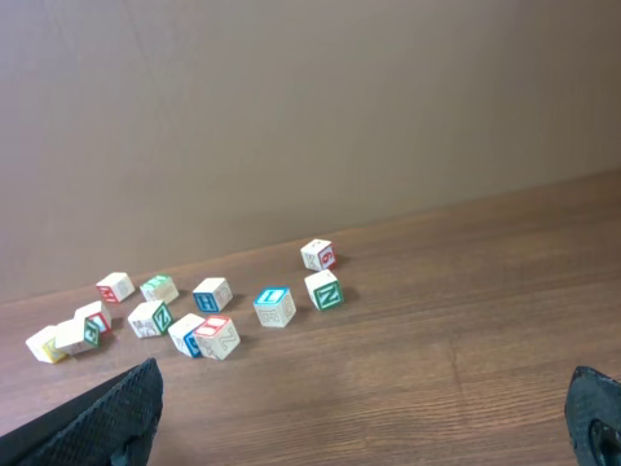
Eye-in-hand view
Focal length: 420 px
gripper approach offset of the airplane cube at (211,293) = 0.341 m
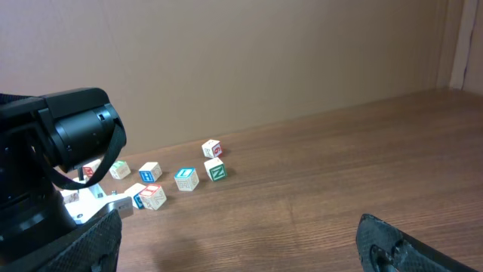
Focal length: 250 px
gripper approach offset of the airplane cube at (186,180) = 0.291 m
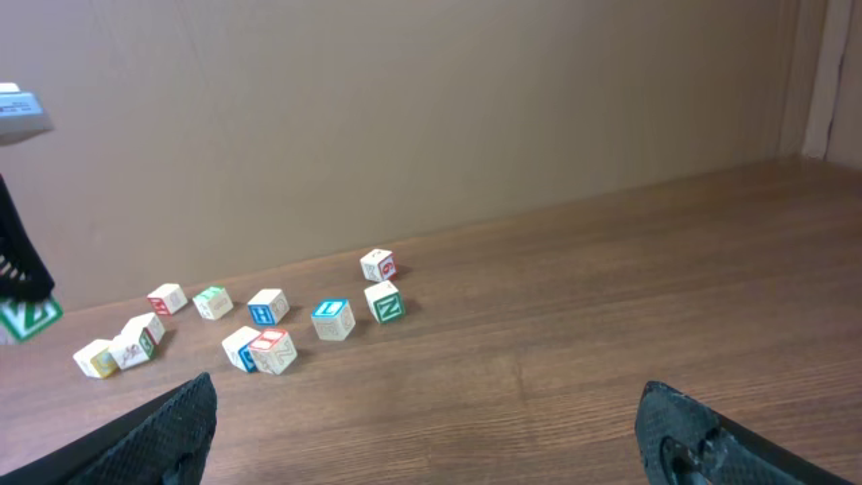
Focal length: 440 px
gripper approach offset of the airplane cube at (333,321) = 0.291 m
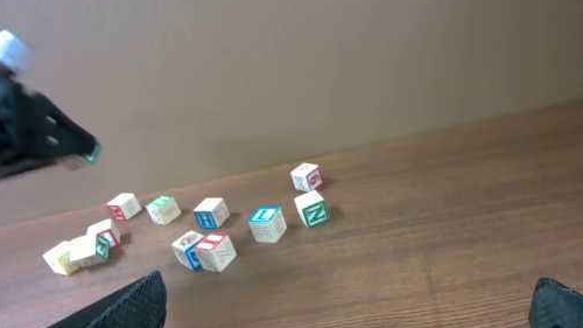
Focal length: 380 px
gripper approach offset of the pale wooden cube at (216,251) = 0.258 m
